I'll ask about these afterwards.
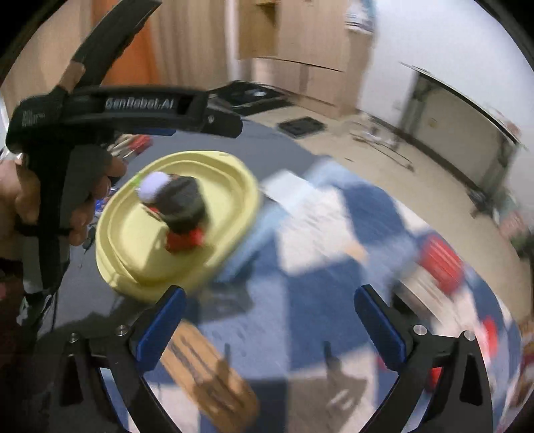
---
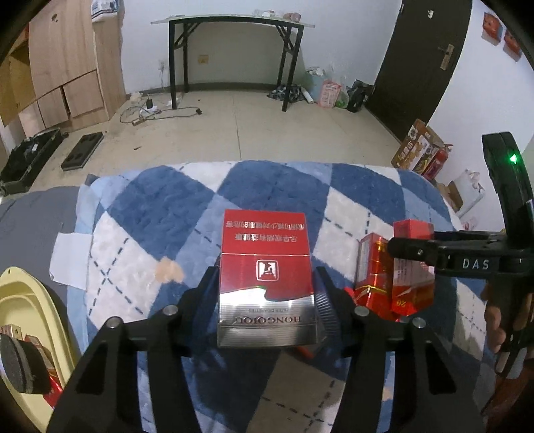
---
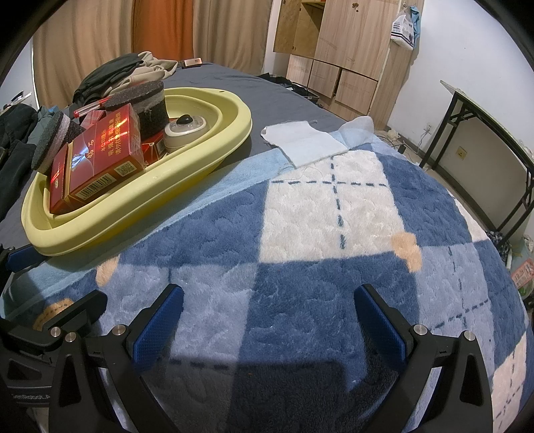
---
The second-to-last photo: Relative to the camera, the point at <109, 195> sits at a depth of 20.0 cm.
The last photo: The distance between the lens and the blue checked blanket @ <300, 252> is 12.1 cm.
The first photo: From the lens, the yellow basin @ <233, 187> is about 30.5 cm away.
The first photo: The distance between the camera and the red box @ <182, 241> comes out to 24.3 cm.
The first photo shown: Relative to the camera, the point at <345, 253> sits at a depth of 25.5 cm.
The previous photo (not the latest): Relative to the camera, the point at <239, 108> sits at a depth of 127.0 cm.
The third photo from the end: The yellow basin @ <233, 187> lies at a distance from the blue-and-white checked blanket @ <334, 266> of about 18.4 cm.
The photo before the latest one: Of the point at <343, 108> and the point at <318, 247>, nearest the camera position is the point at <318, 247>.
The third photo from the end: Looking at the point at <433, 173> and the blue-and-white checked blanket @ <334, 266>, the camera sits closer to the blue-and-white checked blanket @ <334, 266>.
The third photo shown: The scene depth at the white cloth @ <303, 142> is 19.3 cm.
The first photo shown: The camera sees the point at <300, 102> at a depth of 159.8 cm.
